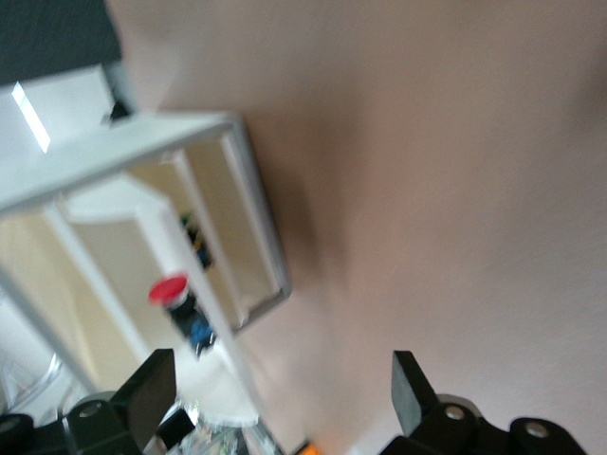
Along the tool axis, the open drawer at pixel column 248, row 228 sits beyond the tool tip by 14.4 in.
For alignment with the open drawer at pixel column 248, row 228, the direction of travel is left.
Viewed through the wrist-mounted camera, the open drawer at pixel column 248, row 228 is displaced vertically from the gripper's boresight by 1.3 in up.
